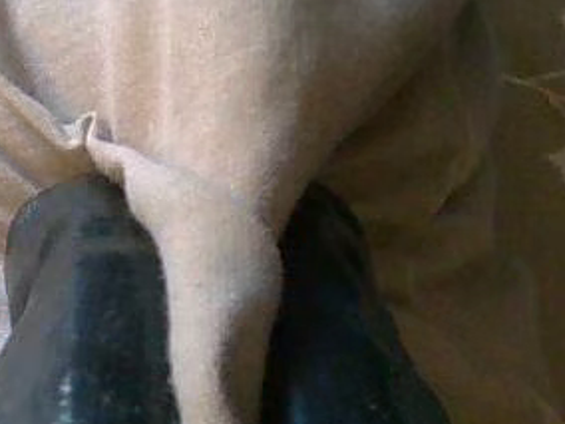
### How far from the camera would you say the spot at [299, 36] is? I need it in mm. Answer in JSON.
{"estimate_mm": 73}

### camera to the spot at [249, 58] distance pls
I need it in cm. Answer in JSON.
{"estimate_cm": 7}

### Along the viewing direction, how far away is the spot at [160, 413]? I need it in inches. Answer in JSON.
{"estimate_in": 2}

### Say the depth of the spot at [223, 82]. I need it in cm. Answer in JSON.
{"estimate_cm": 7}

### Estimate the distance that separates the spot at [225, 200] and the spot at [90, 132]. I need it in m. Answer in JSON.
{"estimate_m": 0.02}

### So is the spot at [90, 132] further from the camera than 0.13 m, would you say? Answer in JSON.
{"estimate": false}

